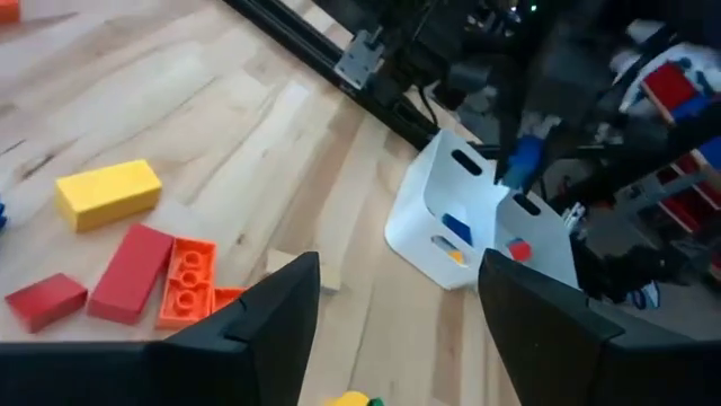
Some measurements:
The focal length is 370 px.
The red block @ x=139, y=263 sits 21.7 cm from the gripper's fingertips.
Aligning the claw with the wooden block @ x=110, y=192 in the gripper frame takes 19.5 cm to the left and 2.5 cm down.
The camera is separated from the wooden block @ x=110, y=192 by 26.3 cm.
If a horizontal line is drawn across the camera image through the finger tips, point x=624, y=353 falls below it.
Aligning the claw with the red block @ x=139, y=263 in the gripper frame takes 16.6 cm to the left and 6.6 cm down.
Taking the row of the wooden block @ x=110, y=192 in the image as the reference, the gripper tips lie below it.
